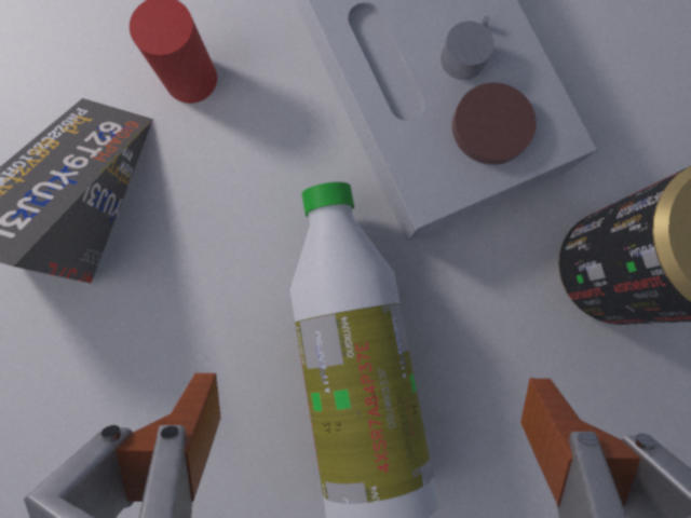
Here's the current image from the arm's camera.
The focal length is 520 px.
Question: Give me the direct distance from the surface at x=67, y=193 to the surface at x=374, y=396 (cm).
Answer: 20.1

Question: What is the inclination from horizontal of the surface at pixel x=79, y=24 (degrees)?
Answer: 0

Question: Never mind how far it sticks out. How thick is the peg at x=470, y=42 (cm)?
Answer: 2.8

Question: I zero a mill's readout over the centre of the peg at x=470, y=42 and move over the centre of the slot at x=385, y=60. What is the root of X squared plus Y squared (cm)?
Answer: 4.7

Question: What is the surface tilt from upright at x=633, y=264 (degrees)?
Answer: 0

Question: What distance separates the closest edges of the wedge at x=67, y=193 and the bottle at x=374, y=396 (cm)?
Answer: 11.5

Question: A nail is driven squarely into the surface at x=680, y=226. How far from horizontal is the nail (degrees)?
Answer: 90

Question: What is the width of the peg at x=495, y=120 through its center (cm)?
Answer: 4.7

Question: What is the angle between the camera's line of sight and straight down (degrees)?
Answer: 9

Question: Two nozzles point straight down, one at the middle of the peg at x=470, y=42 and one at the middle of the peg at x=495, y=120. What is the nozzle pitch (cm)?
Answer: 4.6

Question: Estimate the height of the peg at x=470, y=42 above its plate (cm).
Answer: 1.7

